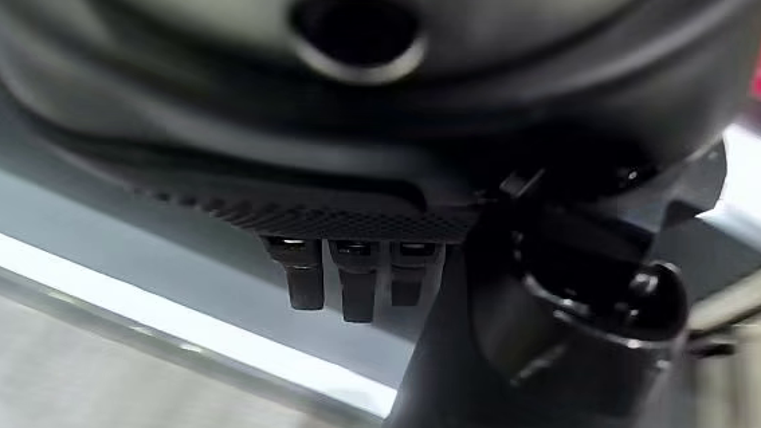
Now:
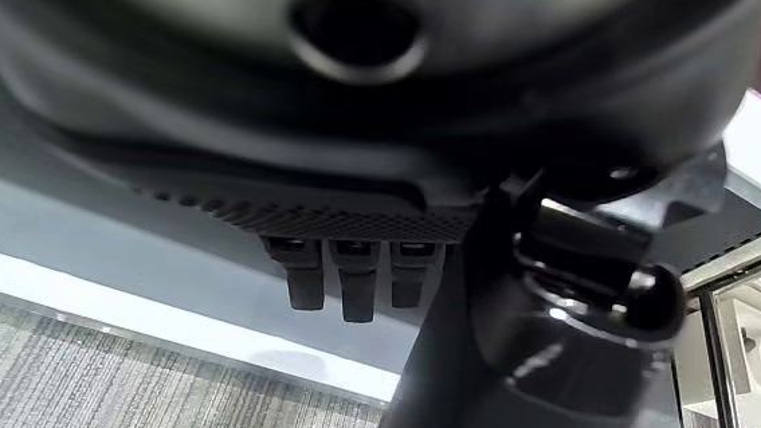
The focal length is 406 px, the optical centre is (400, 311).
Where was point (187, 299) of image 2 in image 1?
[180, 293]
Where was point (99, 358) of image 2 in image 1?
[117, 347]
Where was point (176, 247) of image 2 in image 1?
[179, 247]
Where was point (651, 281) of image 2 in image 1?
on the gripper
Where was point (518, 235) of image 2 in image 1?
on the gripper
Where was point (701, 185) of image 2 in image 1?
on the gripper
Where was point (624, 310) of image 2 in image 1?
on the gripper
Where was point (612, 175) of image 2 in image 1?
on the gripper
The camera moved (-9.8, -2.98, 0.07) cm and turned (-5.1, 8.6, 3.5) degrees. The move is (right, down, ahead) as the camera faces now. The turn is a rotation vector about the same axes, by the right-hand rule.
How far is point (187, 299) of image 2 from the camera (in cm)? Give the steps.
Match in image 1: (180, 293)
Lens distortion: small
With the camera's turn undone = (180, 293) rotated by (5.1, -8.6, -3.5) degrees = (90, 270)
Shift in x = 90 − 187 = -97 px
Pixels from centre = 90 − 400 = -310 px
Depth = (focal length × move right − pixels from centre × move ahead) ÷ shift = (406 × (-9.8) − (-310) × 0.07) ÷ (-97) = (-3978.8 − (-21.7)) ÷ (-97) = -3957.1 ÷ (-97) = 40.8 cm
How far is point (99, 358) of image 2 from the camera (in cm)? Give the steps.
Match in image 1: (117, 347)
Lens distortion: small
With the camera's turn undone = (117, 347) rotated by (5.1, -8.6, -3.5) degrees = (19, 334)
Shift in x = 19 − 99 = -80 px
Pixels from centre = 19 − 400 = -381 px
Depth = (focal length × move right − pixels from centre × move ahead) ÷ shift = (406 × (-9.8) − (-381) × 0.07) ÷ (-80) = (-3978.8 − (-26.67)) ÷ (-80) = -3952.13 ÷ (-80) = 49.4 cm
